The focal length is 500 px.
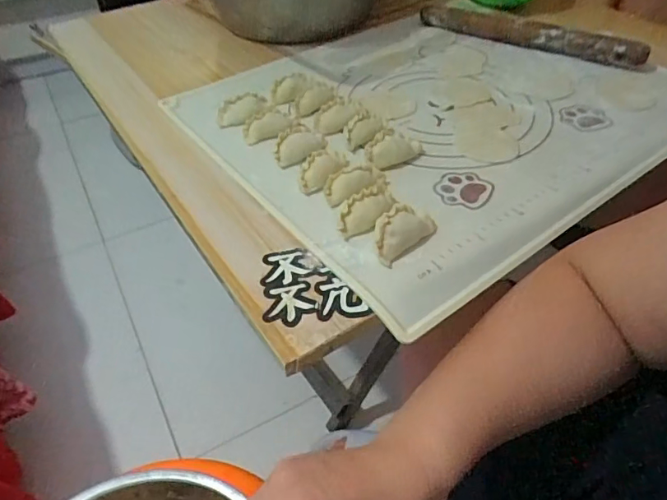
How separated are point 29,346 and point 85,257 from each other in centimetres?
26.8

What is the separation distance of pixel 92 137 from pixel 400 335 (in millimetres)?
1431

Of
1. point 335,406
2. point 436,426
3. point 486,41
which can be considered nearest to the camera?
point 436,426

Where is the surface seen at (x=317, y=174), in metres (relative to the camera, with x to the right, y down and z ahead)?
(-0.014, -0.066, 0.437)

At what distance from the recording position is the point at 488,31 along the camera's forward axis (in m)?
0.677

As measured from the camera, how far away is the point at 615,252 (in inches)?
13.45

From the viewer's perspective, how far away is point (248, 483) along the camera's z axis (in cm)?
49.3

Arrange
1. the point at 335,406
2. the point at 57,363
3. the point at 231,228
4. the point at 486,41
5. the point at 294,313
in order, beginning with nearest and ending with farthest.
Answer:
1. the point at 294,313
2. the point at 231,228
3. the point at 486,41
4. the point at 335,406
5. the point at 57,363

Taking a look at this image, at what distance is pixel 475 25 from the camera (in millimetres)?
671

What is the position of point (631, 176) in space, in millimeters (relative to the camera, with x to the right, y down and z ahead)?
(268, -66, 448)

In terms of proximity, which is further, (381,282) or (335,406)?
(335,406)

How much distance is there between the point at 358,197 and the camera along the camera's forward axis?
40.0 cm

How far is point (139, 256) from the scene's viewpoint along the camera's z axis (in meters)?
1.147

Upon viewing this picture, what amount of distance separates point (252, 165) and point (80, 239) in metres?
0.897

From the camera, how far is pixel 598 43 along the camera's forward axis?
58.9cm

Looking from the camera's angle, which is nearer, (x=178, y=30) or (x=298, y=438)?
(x=178, y=30)

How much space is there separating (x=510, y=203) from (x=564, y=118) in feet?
0.553

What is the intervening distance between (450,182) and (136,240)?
3.088ft

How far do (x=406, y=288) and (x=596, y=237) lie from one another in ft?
0.476

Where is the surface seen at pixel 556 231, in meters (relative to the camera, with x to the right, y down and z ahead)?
(0.181, -0.015, 0.406)

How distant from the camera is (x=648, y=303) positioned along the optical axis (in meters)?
0.340

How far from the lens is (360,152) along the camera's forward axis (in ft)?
1.539

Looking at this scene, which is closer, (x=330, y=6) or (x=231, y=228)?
(x=231, y=228)
